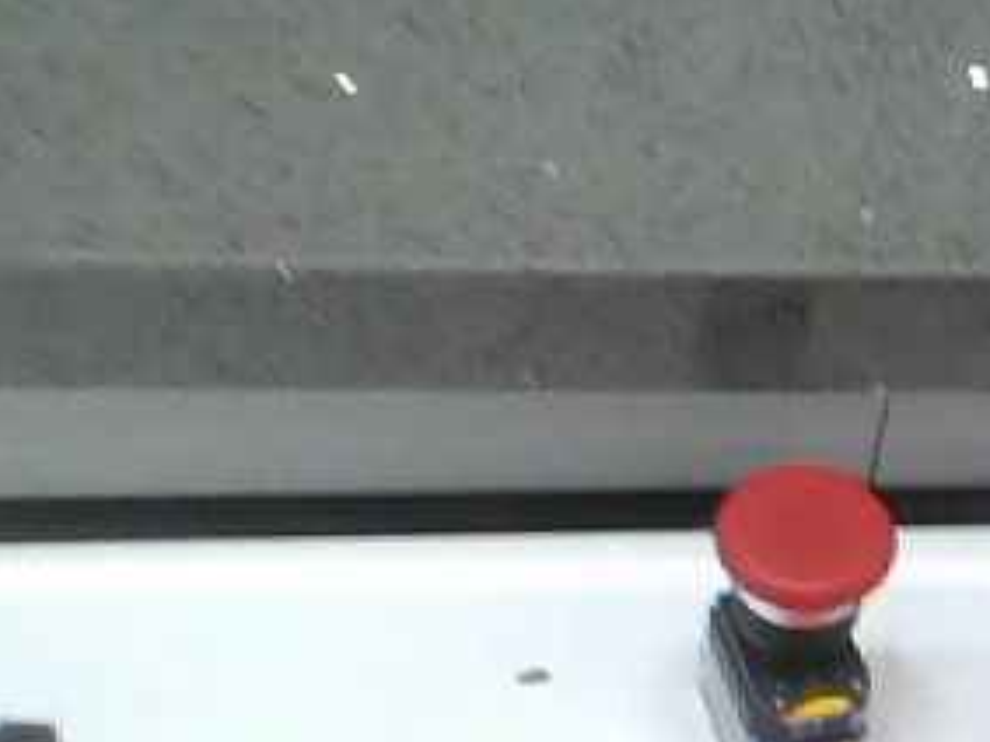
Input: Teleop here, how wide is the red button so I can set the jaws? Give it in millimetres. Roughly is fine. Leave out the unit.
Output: 36
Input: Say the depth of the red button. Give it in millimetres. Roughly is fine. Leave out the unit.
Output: 357
